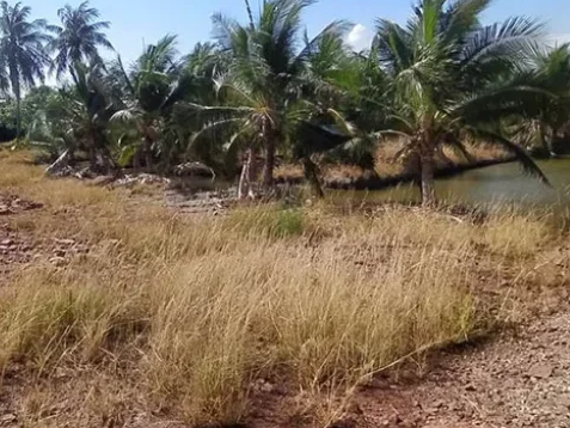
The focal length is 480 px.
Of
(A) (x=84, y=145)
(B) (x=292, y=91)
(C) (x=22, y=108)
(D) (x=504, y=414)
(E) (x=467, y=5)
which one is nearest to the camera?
(D) (x=504, y=414)

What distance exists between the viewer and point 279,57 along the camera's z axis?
13.2m

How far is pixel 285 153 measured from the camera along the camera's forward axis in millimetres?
17193

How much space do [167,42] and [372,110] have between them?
9717mm

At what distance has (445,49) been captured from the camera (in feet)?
35.7

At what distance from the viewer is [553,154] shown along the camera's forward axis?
108 ft

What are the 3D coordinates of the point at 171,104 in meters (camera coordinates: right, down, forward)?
(-4.70, -4.53, 18.67)

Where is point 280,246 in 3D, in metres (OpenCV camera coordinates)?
(-0.12, 0.37, 6.20)

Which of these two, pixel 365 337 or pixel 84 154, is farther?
pixel 84 154

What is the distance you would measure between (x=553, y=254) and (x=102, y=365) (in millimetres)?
6308

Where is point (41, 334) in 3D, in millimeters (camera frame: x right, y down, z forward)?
(-1926, 920, 3640)

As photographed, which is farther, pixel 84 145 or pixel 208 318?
pixel 84 145

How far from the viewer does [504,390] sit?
352 cm

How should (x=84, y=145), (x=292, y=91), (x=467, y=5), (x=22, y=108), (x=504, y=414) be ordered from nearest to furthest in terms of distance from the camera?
(x=504, y=414), (x=467, y=5), (x=292, y=91), (x=84, y=145), (x=22, y=108)

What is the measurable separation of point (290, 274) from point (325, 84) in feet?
33.2

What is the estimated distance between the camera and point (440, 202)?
12.2 metres

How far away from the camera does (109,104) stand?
20285mm

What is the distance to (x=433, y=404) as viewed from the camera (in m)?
3.34

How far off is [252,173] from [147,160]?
286 inches

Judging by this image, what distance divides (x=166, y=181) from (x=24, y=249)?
11.9m

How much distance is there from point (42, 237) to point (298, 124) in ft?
28.8

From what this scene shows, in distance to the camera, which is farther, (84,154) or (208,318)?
(84,154)

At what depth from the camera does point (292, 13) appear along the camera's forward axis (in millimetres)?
12709
